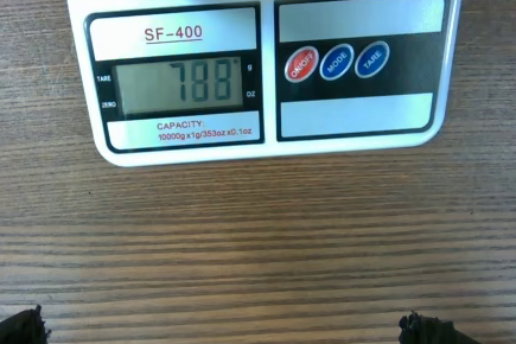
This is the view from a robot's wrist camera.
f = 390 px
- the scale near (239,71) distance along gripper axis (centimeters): 9.2
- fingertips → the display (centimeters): 10.3
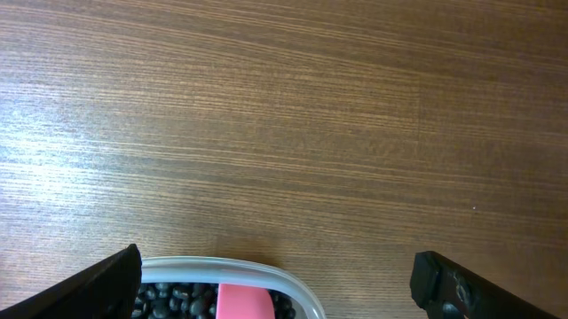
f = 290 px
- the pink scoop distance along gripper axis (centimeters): 4.8
